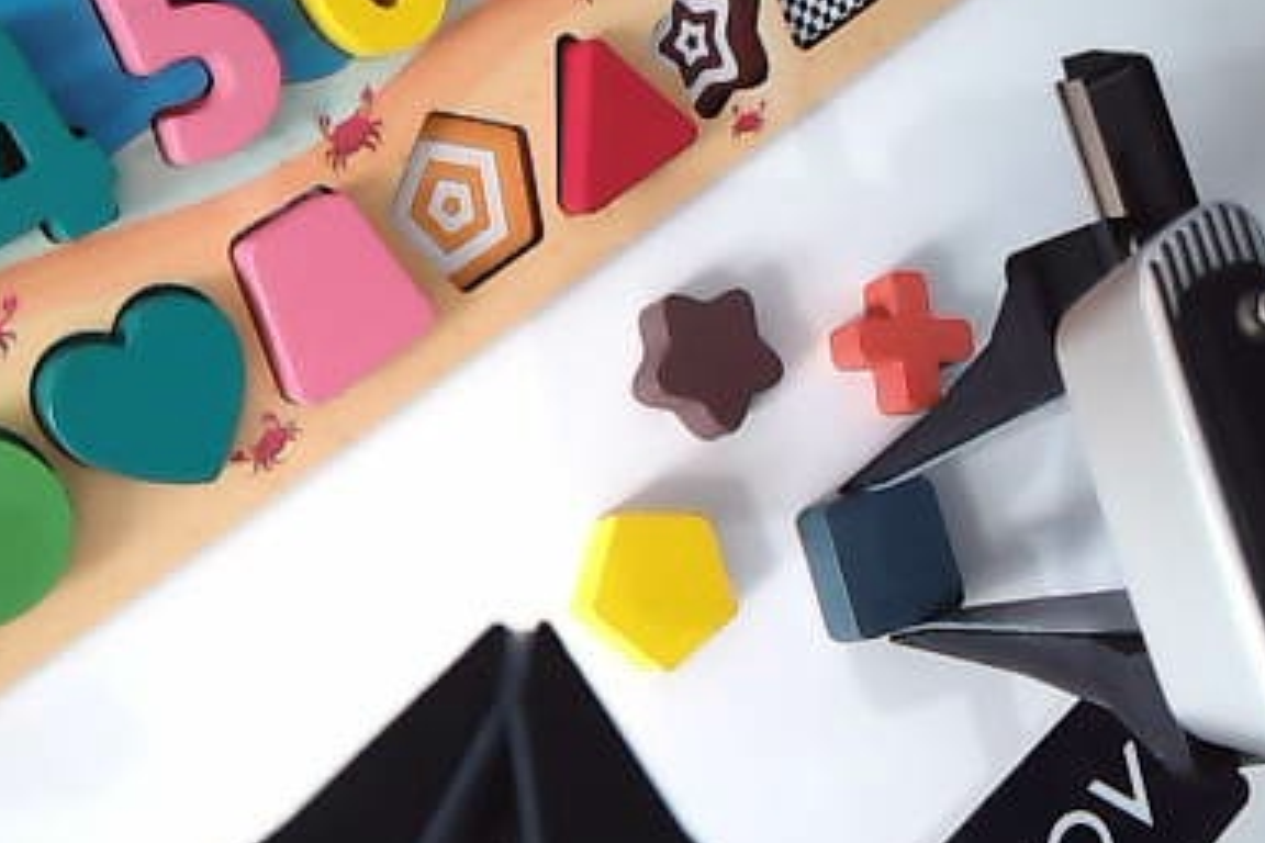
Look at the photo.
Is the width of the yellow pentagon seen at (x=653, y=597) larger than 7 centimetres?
No.
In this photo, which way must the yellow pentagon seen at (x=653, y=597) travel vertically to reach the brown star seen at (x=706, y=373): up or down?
Up.
